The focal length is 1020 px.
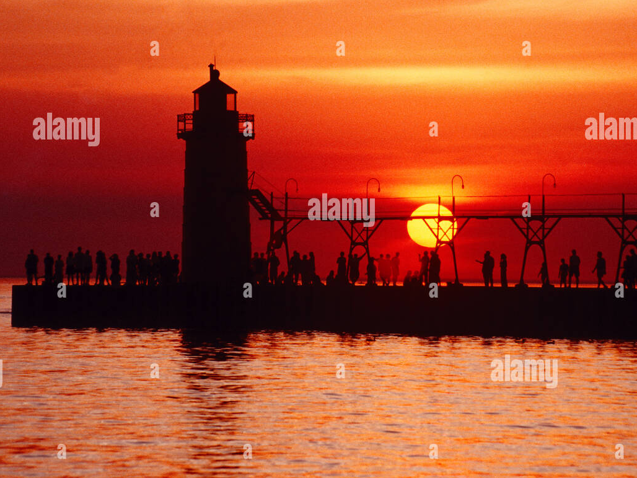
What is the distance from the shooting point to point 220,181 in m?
50.6

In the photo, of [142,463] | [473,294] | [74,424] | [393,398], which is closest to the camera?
[142,463]

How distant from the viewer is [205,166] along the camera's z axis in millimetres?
50420

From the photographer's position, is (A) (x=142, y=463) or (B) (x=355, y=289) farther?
(B) (x=355, y=289)

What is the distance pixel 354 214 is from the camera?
163 feet

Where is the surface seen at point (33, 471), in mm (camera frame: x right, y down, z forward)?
(-4636, 3785, 16656)

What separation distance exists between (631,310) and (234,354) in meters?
16.9

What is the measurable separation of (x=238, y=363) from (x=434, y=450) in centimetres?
1655

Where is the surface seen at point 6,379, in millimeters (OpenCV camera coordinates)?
(-9287, 4188, 30468)

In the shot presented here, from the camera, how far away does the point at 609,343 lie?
137 feet

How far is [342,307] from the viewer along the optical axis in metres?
49.4

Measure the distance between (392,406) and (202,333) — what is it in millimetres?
25404

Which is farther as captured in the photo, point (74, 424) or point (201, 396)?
point (201, 396)

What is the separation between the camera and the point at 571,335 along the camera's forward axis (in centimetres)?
4348

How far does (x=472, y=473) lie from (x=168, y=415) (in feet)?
27.5

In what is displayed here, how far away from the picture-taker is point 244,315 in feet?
165

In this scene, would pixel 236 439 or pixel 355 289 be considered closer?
pixel 236 439

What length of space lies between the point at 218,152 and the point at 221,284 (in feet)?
21.5

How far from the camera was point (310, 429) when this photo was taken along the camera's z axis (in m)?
20.9

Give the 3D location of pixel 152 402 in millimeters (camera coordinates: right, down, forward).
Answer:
(-4024, 3973, 24769)

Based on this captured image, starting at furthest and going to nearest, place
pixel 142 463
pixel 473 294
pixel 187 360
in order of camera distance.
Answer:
pixel 473 294, pixel 187 360, pixel 142 463

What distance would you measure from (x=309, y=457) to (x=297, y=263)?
32382 millimetres

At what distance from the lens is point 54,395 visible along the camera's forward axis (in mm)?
26552
